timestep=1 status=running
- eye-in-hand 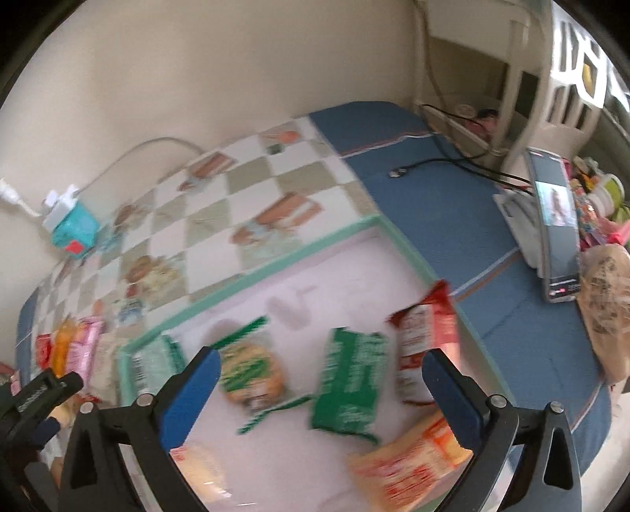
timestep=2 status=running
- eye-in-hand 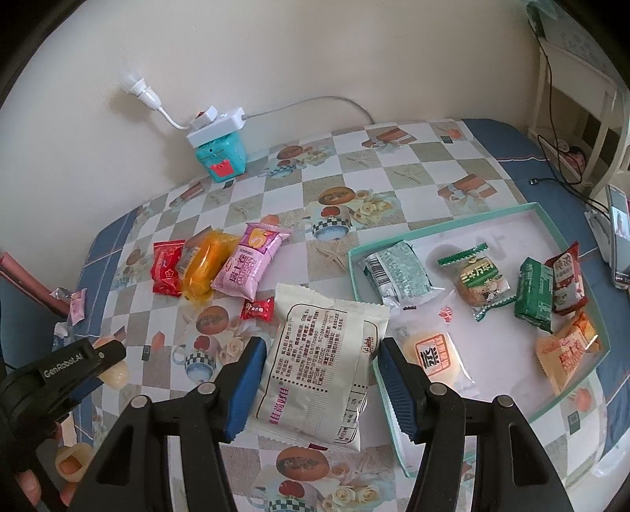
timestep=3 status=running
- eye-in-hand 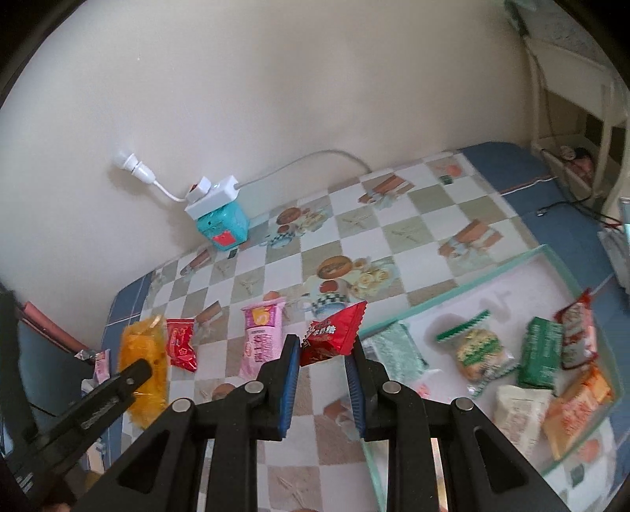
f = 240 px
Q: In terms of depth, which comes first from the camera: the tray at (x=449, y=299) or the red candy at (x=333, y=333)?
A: The red candy
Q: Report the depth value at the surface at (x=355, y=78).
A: About 30.8 cm
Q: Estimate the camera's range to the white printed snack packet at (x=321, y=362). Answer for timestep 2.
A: About 10.8 cm
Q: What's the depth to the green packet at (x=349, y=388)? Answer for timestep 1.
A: About 14.9 cm
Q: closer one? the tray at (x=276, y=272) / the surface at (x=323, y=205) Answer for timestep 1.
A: The tray at (x=276, y=272)
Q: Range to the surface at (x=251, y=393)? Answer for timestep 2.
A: About 8.7 cm
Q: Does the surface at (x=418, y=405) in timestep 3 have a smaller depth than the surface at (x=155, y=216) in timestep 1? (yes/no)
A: Yes
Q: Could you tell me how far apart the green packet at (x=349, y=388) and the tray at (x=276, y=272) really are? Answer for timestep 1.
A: About 11.4 cm
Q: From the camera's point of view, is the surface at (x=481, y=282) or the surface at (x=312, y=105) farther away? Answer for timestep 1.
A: The surface at (x=312, y=105)
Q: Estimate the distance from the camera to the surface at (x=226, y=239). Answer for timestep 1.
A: About 25.9 cm
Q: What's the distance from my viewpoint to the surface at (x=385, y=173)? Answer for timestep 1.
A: About 27.4 cm
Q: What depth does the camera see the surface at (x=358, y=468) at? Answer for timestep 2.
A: About 17.5 cm
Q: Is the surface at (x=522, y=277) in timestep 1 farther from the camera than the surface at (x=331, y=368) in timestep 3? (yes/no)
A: No
